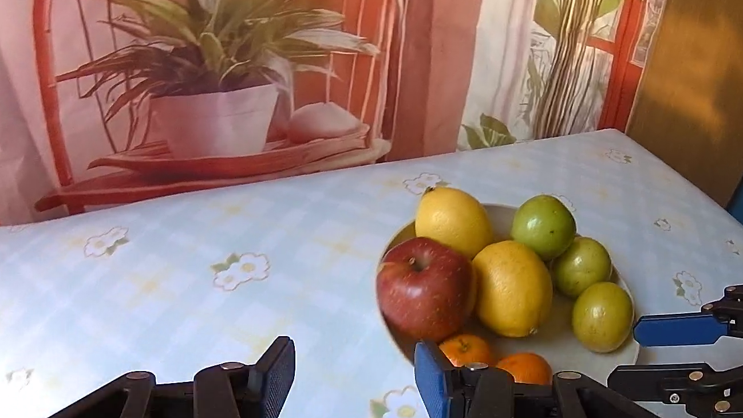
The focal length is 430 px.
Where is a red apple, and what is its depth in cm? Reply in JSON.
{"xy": [425, 283], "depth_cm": 23.6}
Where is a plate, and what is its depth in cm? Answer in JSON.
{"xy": [556, 343], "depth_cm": 27.1}
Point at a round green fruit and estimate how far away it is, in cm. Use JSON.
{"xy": [543, 224], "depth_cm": 27.0}
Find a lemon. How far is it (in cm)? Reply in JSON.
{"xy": [514, 281], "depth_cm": 24.6}
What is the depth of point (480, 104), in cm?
56.1
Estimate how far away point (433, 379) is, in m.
0.118
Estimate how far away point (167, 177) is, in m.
0.475
